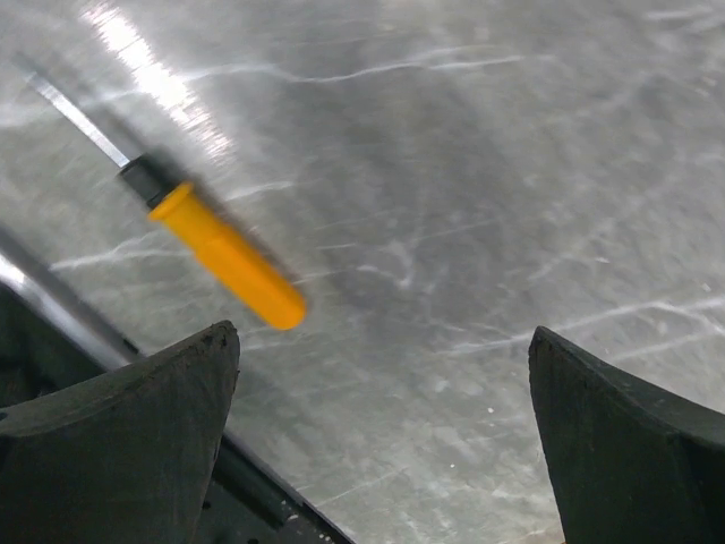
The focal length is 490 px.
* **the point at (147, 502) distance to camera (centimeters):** 10.0
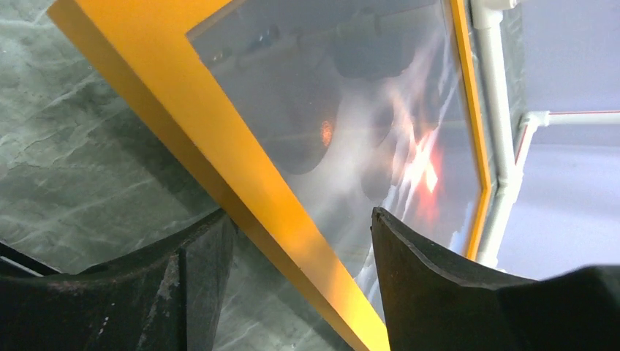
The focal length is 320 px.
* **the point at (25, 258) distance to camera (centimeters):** 11.3
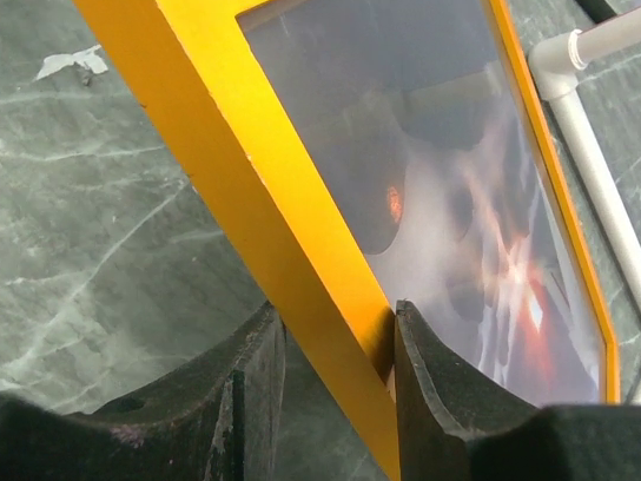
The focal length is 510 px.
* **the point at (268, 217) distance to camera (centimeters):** 12.2
